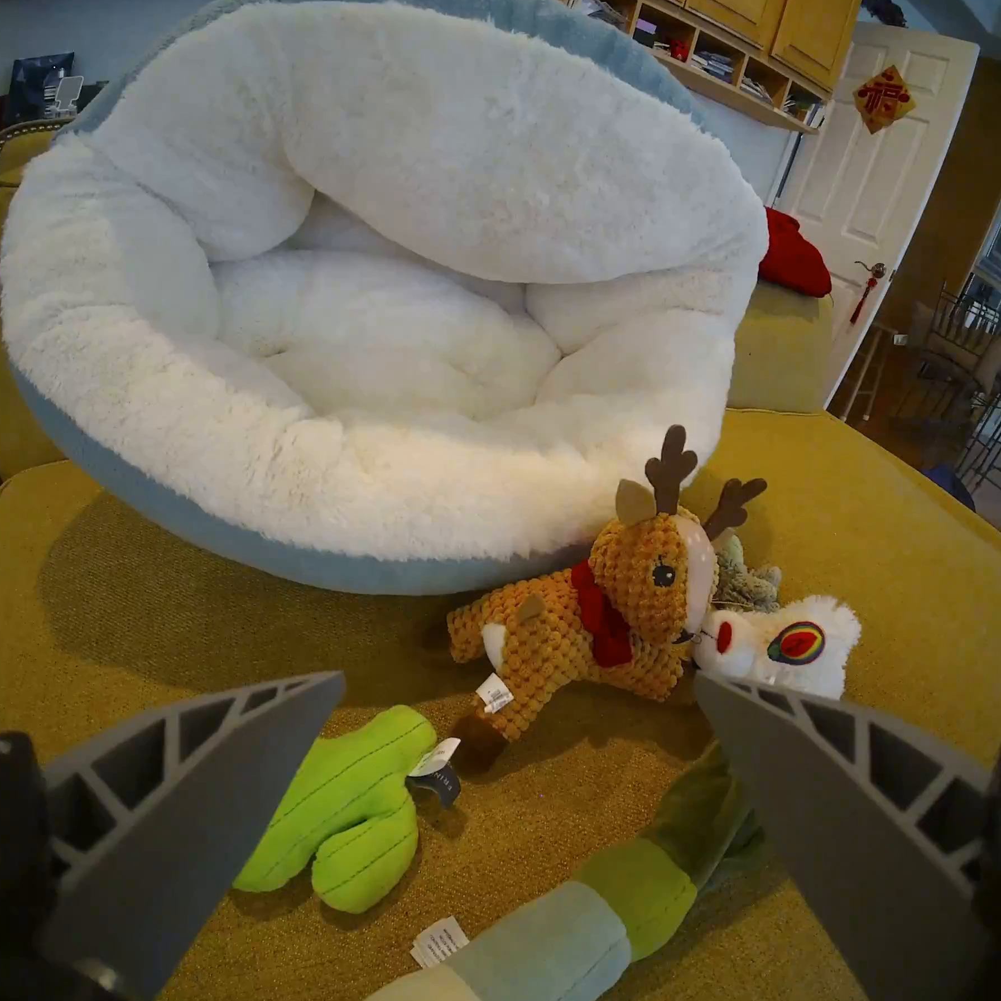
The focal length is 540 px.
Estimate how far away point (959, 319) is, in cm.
264.2
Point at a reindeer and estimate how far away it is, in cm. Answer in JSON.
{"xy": [615, 621], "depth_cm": 28.3}
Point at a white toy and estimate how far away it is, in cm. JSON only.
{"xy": [799, 644], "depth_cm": 26.6}
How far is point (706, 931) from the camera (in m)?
0.220
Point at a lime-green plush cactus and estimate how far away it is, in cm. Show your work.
Location: (347, 809)
Endpoints: (314, 887), (414, 709)
Span in pixels = √((414 − 314)² + (887 − 709)²) = 204 px
Physical span ≈ 8.6 cm
Depth = focal length × physical span ÷ span in pixels = 540 × 8.6 ÷ 204 = 22.8 cm
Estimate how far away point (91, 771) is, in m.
0.062
